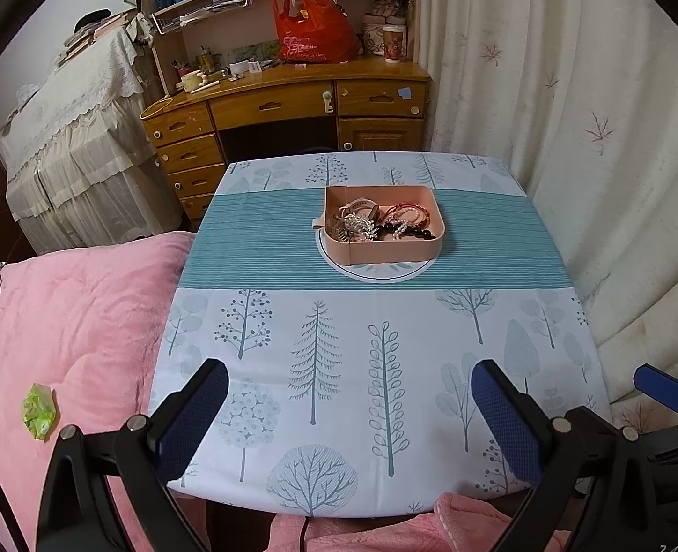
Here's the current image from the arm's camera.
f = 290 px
closer one? the point at column 229, row 92 / the point at column 340, row 298
A. the point at column 340, row 298 B. the point at column 229, row 92
A
farther from camera: the point at column 158, row 382 or the point at column 466, row 100?
A. the point at column 466, row 100 B. the point at column 158, row 382
A
please estimate depth for the point at column 573, row 395
A. 13.7 cm B. 54.8 cm C. 27.4 cm D. 6.8 cm
C
what is distance of the point at column 493, row 357 to the camera
A. 32.6 cm B. 15.5 cm
A
Estimate how far from the lens the point at column 366, row 41 is.
A. 101.6 cm B. 160.2 cm
A
From the point at column 573, row 395, how far is the point at column 158, row 382?
A. 34.9 cm B. 58.7 cm
B
